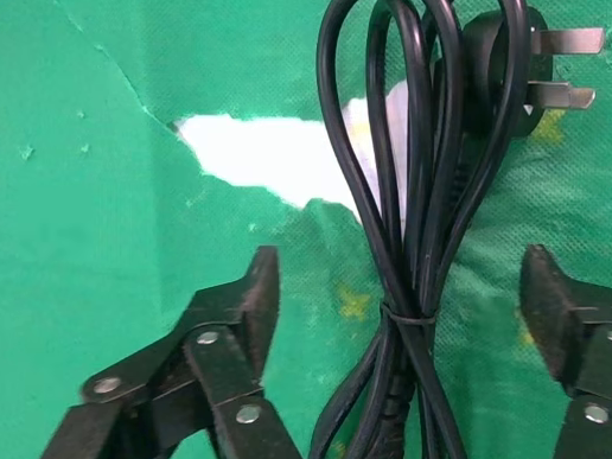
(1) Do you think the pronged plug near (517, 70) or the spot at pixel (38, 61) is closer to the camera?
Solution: the pronged plug near (517, 70)
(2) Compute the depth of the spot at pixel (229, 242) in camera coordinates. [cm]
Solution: 21.4 centimeters
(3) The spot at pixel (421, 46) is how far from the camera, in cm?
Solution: 13.9 centimeters
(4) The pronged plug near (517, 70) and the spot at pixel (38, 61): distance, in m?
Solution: 0.203 meters
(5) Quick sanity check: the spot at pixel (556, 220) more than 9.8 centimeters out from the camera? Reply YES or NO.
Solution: YES
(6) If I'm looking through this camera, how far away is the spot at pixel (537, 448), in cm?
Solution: 17.9 centimeters
